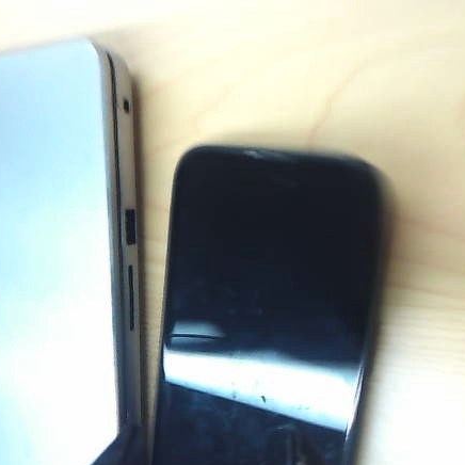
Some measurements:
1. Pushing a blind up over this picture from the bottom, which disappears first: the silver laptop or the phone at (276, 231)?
the silver laptop
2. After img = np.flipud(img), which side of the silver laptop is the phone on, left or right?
right
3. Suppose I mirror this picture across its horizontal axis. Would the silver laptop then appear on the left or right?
left
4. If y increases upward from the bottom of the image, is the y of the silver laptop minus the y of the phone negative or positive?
negative
